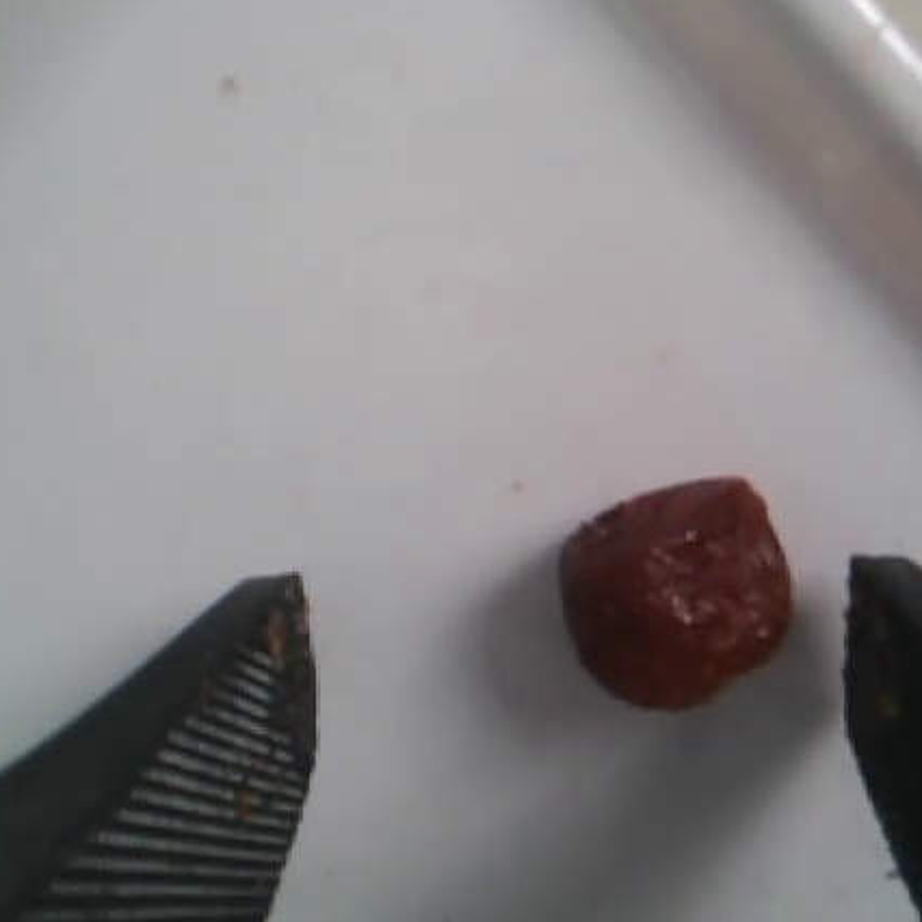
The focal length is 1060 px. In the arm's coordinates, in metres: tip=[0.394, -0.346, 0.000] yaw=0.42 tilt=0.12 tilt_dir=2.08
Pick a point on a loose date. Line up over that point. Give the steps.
Loose date: pixel (676, 591)
Spot straight below the gripper: (572, 644)
Gap right in the picture ≈ 0.011 m
Gap up in the picture ≈ 0.009 m
Picture right, in the arm's axes = (cos(yaw), sin(yaw)) = (cos(0.42), sin(0.42)) = (0.913, 0.408)
Picture up, in the arm's axes = (-sin(yaw), cos(yaw)) = (-0.408, 0.913)
Move = gap right * picture right + gap up * picture up = 0.011 * (0.913, 0.408) + 0.009 * (-0.408, 0.913) = (0.006, 0.013) m
Goal = tip + move = (0.394, -0.346) + (0.006, 0.013) = (0.400, -0.333) m
Length of the move = sqrt(0.006^2 + 0.013^2) = 0.014 m
Lined up before the move (within 0.02 m)? 0.014 < 0.02, so yes
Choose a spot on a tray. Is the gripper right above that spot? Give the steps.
Tray: pixel (910, 107)
Spot straight below the gripper: (572, 644)
Gap right in the picture ≈ 0.036 m
Gap up in the picture ≈ 0.058 m
Picture right, in the arm's axes = (cos(yaw), sin(yaw)) = (cos(0.42), sin(0.42)) = (0.913, 0.408)
Picture up, in the arm's axes = (-sin(yaw), cos(yaw)) = (-0.408, 0.913)
Move = gap right * picture right + gap up * picture up = 0.036 * (0.913, 0.408) + 0.058 * (-0.408, 0.913) = (0.009, 0.068) m
Goal = tip + move = (0.394, -0.346) + (0.009, 0.068) = (0.403, -0.278) m
Length of the move = sqrt(0.009^2 + 0.068^2) = 0.069 m
Lined up (within 0.02 m)? 0.069 >= 0.02, so no
